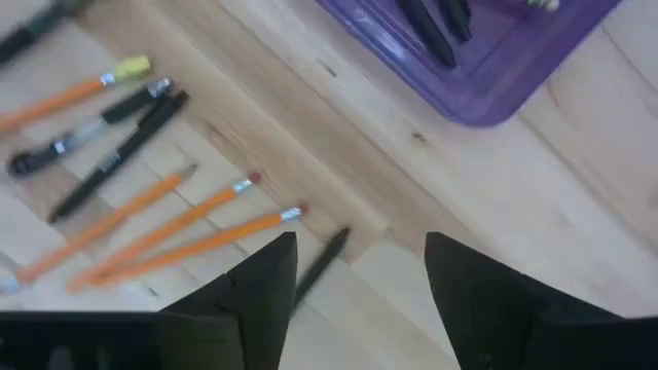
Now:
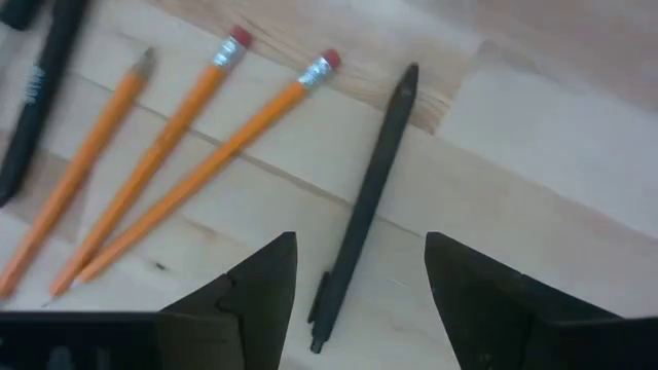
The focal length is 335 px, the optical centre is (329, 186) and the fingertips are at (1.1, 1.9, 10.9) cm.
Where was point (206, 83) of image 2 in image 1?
[224, 196]
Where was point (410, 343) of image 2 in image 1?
out of view
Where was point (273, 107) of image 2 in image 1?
[261, 223]
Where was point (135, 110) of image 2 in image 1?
[170, 194]
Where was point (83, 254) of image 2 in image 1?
[99, 270]
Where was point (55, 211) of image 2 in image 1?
[90, 237]
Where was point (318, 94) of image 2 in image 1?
[290, 223]
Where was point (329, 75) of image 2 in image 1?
[299, 215]
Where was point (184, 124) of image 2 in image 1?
[202, 213]
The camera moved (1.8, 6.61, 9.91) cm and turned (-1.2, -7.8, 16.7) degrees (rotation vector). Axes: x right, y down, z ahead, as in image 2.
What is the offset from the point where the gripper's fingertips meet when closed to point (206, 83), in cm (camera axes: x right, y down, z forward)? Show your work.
Match in image 1: (224, 196)
Lens distortion: small
Corrected for the turn = (224, 196) rotated by (1.2, 7.8, -16.7) degrees = (278, 211)
Shift in y = 211 - 83 = 128 px
Pixels from centre = 211 - 186 = 25 px
Depth = (focal length * move down - pixels from centre * move ahead) / shift = (335 * 6.61 - 25 * 9.91) / 128 = (2214.35 - 247.75) / 128 = 1966.6 / 128 = 15.4 cm
Right of the camera = (x - centre x) * depth / focal length = (206 - 329) * 15.4 / 335 = -5.7 cm
Down from the camera = (y - centre y) * depth / focal length = (83 - 186) * 15.4 / 335 = -4.7 cm
From the fingertips = (right, down, depth) - fingertips = (-5.7, -4.7, 15.4) - (1.1, 1.9, 10.9) = (-6.8, -6.6, 4.5) cm
Would closing now pinch that exact spot? no
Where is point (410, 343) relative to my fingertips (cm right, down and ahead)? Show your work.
Match in image 1: out of view, so can't triangulate
Depth ≈ 17.0 cm
Right of the camera ≈ 4.2 cm
Down from the camera ≈ 8.1 cm
From the fingertips = (right, down, depth) - fingertips = (4.2, 8.1, 17.0) - (1.1, 1.9, 10.9) = (3.1, 6.2, 6.1) cm
Would closing now pinch that exact spot? no
